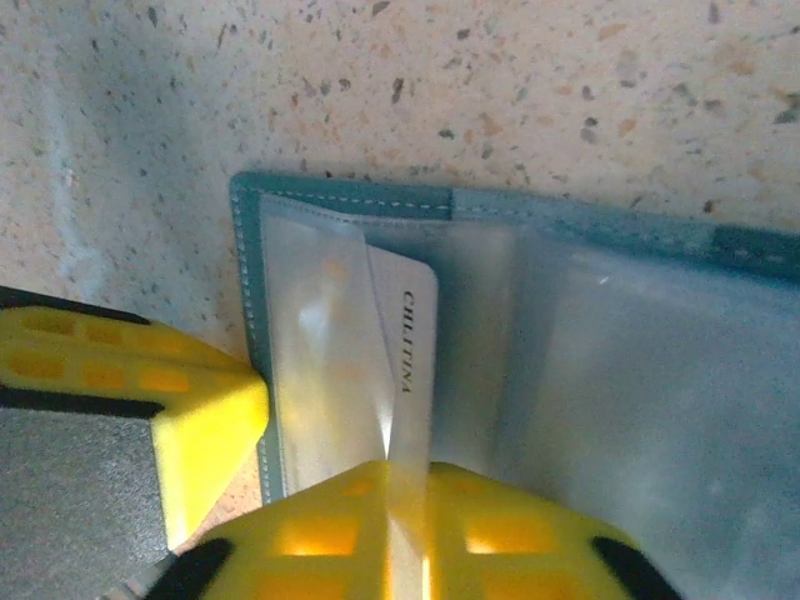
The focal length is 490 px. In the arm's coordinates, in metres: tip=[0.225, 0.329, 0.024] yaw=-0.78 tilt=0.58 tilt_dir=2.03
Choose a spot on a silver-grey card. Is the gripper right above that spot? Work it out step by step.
Silver-grey card: at (416, 375)
Where the gripper would land: (433, 461)
Offset right in the picture ≈ 0.002 m
Offset up in the picture ≈ 0.023 m
Picture right, in the arm's axes = (cos(yaw), sin(yaw)) = (cos(-0.78), sin(-0.78)) = (0.711, -0.703)
Picture up, in the arm's axes = (-sin(yaw), cos(yaw)) = (0.703, 0.711)
Move = offset right · picture right + offset up · picture up = 0.002 · (0.711, -0.703) + 0.023 · (0.703, 0.711) = (0.018, 0.015) m
Target = tip + move = (0.225, 0.329) + (0.018, 0.015) = (0.243, 0.344) m
Distance to move = √(0.018² + 0.015²) = 0.023 m
Lined up (within 0.02 m)? 0.023 ≥ 0.02, so no
